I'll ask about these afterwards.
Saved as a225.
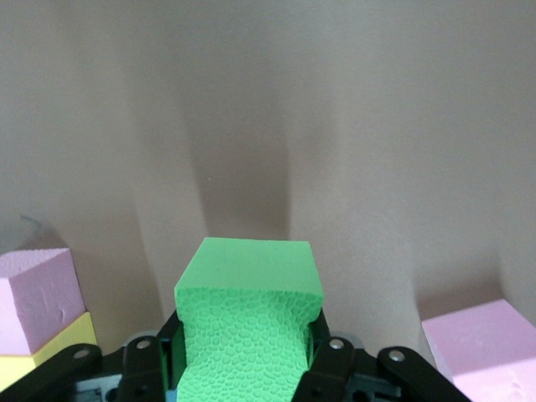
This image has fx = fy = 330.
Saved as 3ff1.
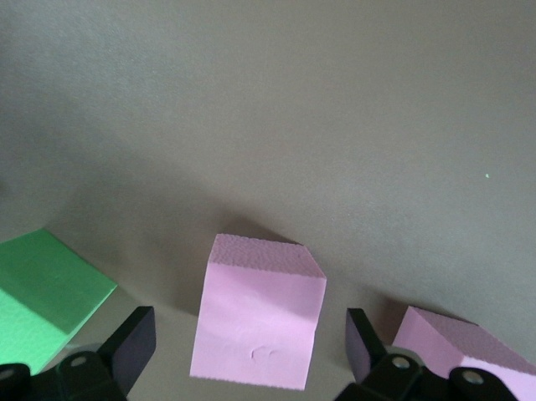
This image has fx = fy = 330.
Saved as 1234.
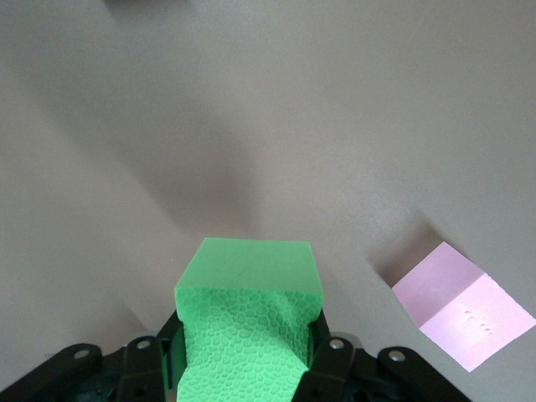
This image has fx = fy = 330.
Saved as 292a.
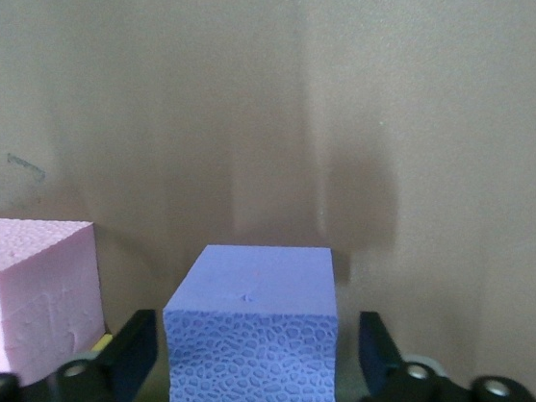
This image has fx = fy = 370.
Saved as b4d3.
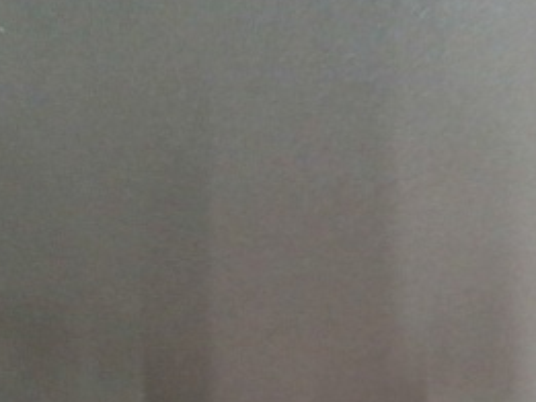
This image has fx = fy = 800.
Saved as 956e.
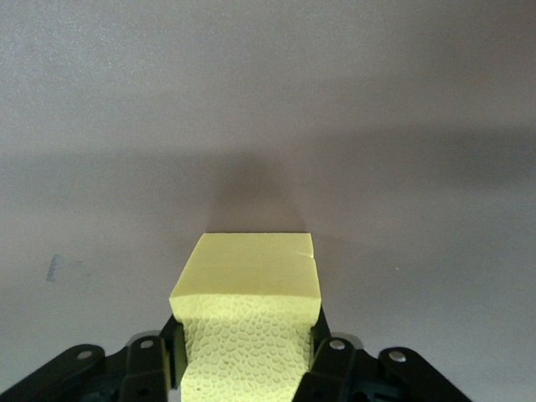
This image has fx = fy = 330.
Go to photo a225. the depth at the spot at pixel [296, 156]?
240 mm

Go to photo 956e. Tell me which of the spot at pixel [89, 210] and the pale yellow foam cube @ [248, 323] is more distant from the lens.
the spot at pixel [89, 210]

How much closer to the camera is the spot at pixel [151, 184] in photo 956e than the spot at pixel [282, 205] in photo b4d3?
28 mm

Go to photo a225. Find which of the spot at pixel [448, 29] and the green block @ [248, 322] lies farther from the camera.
the spot at pixel [448, 29]

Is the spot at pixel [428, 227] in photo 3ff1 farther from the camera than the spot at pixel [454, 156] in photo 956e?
yes

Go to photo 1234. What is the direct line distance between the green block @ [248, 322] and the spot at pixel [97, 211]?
215 mm

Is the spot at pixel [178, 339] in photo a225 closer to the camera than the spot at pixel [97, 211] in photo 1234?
yes

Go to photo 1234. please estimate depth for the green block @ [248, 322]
129 mm

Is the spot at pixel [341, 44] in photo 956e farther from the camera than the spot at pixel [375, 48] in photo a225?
no

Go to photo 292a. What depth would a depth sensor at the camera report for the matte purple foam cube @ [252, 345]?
124 mm

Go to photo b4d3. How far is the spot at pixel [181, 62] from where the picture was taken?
210 mm

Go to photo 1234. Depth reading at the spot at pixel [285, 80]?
252 mm

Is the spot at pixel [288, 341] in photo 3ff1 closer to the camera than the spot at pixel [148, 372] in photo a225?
no

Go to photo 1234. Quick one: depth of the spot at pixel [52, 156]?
271 mm

